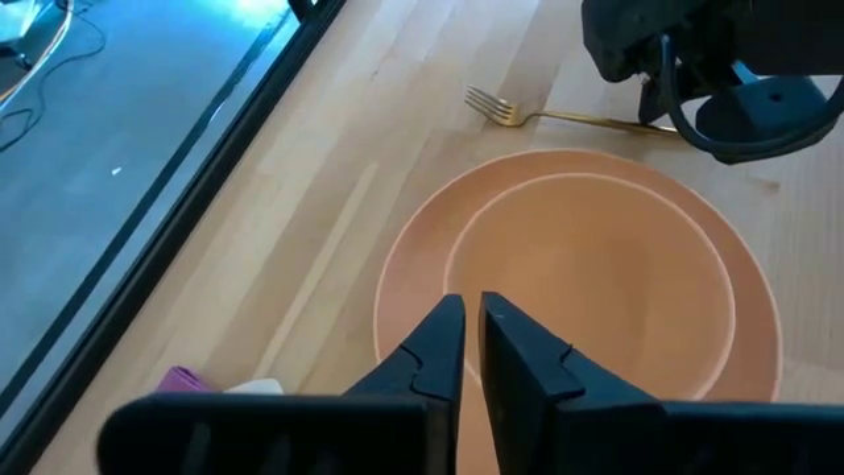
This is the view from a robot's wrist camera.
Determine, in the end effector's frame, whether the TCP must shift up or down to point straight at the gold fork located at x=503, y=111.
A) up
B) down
A
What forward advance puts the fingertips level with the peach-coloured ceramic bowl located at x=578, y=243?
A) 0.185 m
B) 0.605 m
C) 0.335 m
A
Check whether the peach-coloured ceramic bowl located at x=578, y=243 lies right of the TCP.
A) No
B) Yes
B
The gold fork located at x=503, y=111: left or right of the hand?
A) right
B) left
A
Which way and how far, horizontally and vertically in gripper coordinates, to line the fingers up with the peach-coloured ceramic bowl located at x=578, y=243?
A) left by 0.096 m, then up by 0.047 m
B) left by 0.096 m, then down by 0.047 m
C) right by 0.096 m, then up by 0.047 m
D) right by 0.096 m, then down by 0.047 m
D
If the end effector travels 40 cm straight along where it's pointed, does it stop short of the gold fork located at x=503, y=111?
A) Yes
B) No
B
